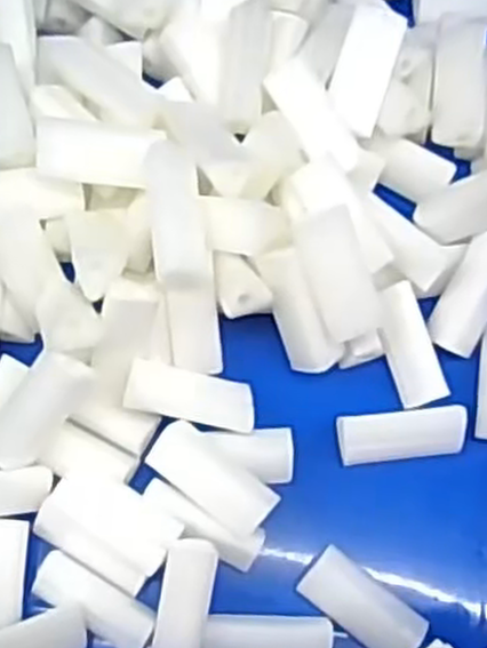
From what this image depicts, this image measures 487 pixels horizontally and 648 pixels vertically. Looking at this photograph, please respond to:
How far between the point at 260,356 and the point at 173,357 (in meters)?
0.033

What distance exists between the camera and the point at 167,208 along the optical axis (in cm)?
31.9

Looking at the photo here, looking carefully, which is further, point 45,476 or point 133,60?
point 133,60

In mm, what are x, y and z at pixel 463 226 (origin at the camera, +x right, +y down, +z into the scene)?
(82, -35, 345)

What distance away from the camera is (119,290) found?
1.018 ft

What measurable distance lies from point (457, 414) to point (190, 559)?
11.3 centimetres

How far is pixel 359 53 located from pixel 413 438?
146 millimetres

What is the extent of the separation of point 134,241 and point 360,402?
103mm

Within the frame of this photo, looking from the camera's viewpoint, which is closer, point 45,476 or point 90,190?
point 45,476

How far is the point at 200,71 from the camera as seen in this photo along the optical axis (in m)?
0.357

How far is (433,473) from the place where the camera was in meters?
0.336

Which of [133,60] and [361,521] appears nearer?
[361,521]

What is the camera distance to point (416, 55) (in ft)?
1.231

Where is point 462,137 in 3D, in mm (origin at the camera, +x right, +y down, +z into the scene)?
(83, -70, 359)

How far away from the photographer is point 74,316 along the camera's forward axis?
302 millimetres

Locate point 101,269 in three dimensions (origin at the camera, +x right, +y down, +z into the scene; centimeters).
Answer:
(-4.8, -1.8, 30.4)

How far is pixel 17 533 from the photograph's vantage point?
311mm

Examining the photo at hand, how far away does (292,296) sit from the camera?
0.325 m

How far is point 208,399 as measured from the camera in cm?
32.5

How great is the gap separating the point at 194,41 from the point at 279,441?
6.07 inches

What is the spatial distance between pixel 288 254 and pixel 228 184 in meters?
0.032
